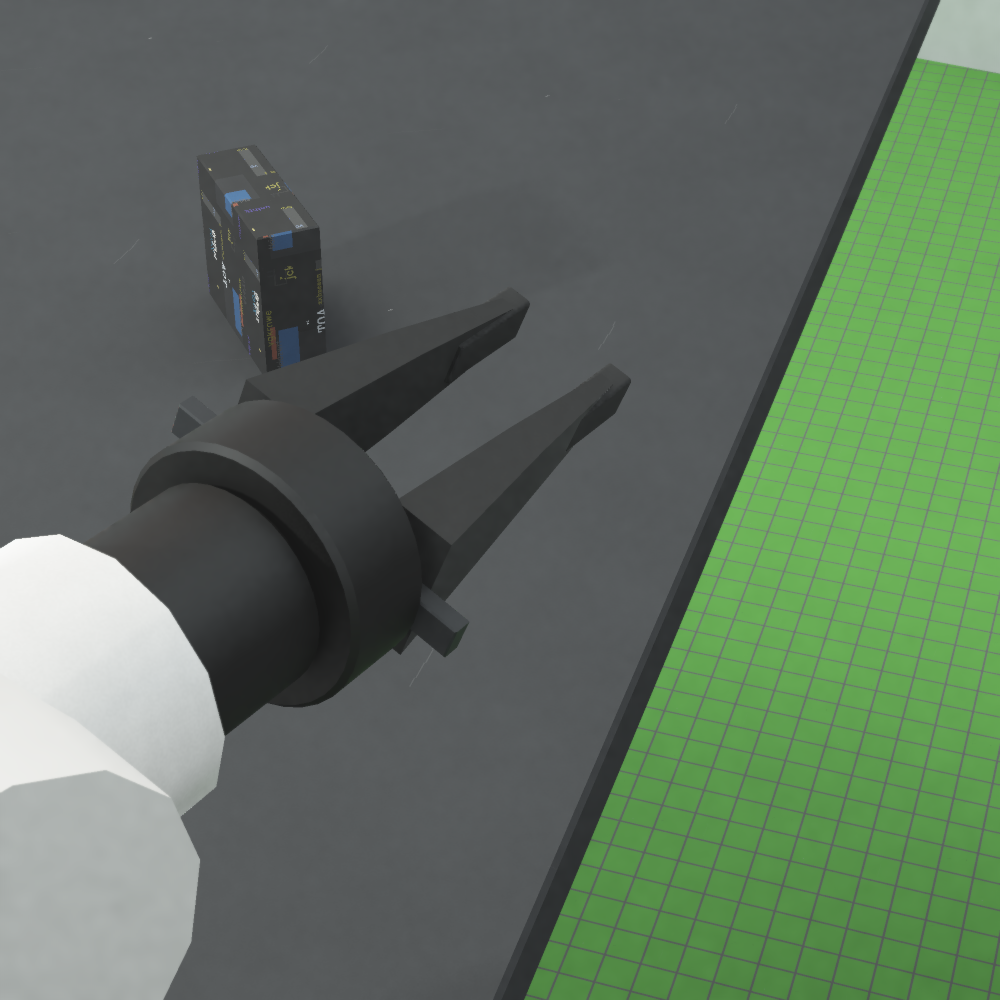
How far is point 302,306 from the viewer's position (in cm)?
90.8

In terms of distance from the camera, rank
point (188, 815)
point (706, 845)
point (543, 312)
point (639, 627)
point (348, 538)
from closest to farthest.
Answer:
point (348, 538), point (188, 815), point (639, 627), point (543, 312), point (706, 845)

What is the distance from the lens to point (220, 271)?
95.4 cm

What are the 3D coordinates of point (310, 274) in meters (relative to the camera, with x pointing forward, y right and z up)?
(0.901, -0.082, 0.097)

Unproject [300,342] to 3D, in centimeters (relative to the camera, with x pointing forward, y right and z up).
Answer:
(91.8, -8.8, 6.9)

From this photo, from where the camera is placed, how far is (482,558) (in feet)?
2.694

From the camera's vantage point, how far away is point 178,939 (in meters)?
0.422

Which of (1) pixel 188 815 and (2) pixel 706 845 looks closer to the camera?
(1) pixel 188 815

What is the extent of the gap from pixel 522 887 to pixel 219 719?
254 mm

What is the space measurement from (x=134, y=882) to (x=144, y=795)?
0.020m

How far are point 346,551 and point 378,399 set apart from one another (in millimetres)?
81

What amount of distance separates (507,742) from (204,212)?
338 millimetres

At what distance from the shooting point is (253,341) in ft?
3.045

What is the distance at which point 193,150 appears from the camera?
110.6 centimetres

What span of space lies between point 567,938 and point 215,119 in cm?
91.7

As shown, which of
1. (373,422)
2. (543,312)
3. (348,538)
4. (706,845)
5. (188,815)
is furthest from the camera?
(706,845)

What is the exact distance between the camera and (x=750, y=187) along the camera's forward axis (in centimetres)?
107.3

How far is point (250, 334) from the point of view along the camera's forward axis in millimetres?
930

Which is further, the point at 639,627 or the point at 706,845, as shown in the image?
the point at 706,845

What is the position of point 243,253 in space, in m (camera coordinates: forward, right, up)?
(0.907, -0.111, 0.107)

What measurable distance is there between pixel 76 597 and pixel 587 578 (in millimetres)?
396

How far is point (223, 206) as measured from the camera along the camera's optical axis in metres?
0.919

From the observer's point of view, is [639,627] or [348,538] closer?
[348,538]
